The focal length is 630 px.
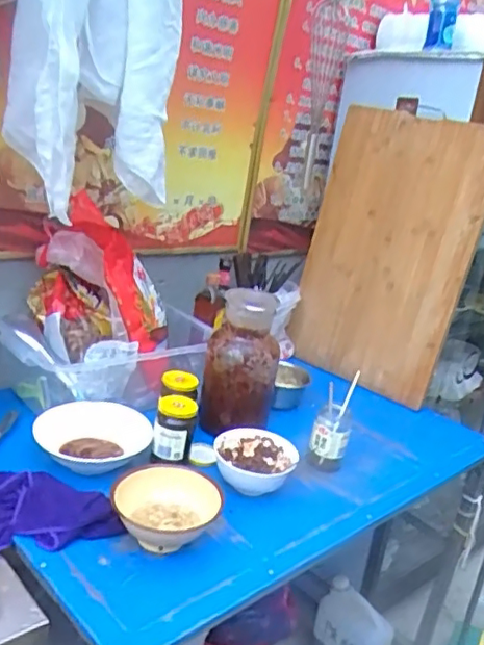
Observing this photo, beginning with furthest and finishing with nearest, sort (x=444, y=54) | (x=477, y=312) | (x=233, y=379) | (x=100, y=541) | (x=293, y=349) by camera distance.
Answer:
1. (x=477, y=312)
2. (x=293, y=349)
3. (x=444, y=54)
4. (x=233, y=379)
5. (x=100, y=541)

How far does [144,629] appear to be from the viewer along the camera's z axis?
75.3 cm

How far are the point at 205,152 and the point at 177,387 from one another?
59.4 cm

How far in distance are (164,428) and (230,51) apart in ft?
2.767

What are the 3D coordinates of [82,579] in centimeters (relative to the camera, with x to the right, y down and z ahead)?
(-20.4, 33.1, 80.8)

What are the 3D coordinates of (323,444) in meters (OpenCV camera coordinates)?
(0.145, 0.218, 1.111)

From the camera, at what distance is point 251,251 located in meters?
1.590

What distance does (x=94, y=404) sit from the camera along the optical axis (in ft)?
3.731

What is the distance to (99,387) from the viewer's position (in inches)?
44.83

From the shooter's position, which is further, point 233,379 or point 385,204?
point 385,204

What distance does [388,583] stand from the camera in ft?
6.291

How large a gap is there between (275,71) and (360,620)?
1.348 m

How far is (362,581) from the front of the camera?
1.657m

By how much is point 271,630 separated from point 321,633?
0.415 ft

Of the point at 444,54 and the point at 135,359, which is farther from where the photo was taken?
the point at 444,54

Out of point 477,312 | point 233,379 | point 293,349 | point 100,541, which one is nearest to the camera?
point 100,541

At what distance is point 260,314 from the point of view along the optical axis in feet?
3.685

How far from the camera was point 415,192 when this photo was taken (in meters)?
1.431

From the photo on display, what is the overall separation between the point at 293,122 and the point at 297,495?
94.3 centimetres

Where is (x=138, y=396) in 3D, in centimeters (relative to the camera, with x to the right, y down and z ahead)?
(-19.7, 14.3, 120.8)

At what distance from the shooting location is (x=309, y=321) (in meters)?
1.605

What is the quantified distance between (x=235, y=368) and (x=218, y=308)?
25.1cm
